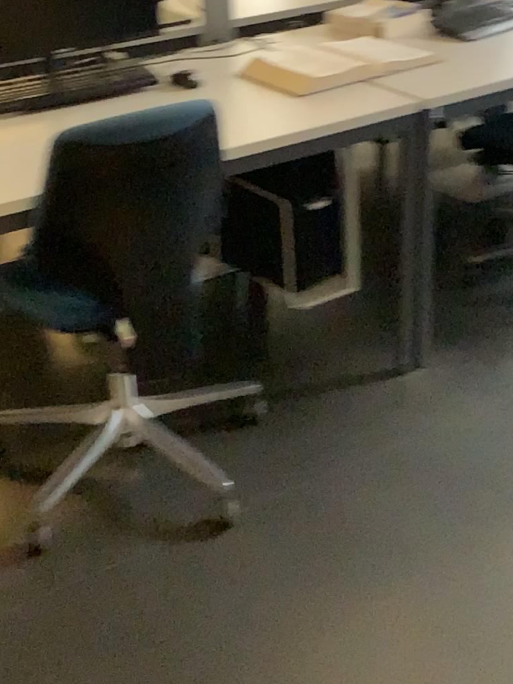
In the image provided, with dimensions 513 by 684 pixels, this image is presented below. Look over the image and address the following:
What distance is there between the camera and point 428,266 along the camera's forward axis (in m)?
3.24

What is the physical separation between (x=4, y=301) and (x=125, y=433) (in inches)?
16.9

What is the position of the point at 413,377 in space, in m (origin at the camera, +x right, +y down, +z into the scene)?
(0.40, 0.09, 2.79)

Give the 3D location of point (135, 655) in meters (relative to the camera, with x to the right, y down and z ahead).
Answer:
(-0.22, 0.55, 2.00)

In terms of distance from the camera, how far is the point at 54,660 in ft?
6.54

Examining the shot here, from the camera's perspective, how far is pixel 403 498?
2361mm

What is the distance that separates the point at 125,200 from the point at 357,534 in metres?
0.84

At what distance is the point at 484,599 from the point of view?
2.09 metres

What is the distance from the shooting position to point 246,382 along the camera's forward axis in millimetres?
2571

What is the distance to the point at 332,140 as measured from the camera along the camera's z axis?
231cm

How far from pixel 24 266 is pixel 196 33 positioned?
125cm

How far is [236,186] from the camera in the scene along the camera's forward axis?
2.81 m

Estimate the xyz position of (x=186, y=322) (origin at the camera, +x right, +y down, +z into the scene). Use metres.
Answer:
(-0.15, -0.04, 2.24)

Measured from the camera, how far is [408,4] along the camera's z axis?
11.4ft

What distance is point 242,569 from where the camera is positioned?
2187 millimetres
